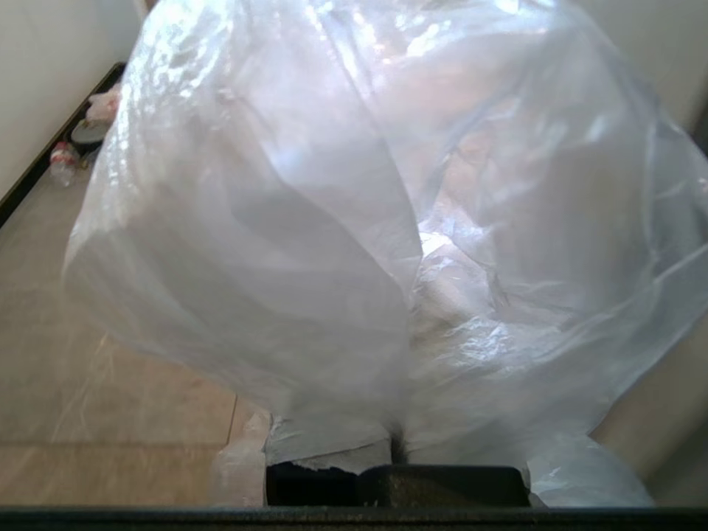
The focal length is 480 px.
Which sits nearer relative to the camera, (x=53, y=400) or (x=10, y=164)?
(x=53, y=400)

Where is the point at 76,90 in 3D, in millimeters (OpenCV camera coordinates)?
(-960, -605, 1588)

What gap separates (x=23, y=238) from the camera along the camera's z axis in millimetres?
1185

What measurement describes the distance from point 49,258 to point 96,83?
2.972 feet

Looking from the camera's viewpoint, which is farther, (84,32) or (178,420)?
(84,32)

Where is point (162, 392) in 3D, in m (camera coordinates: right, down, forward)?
(-0.347, 0.230, 0.842)

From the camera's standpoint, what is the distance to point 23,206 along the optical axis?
1.283 metres

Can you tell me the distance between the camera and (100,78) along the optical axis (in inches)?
68.24

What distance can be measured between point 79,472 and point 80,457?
0.083 feet

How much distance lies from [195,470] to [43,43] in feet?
4.691

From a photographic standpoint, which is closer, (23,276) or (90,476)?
(90,476)

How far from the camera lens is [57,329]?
0.962 metres

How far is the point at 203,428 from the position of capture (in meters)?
0.789

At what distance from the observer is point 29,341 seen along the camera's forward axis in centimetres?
94.3

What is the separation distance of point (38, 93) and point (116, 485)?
1255mm

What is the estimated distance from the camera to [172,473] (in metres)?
0.738

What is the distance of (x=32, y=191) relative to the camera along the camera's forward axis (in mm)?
1335
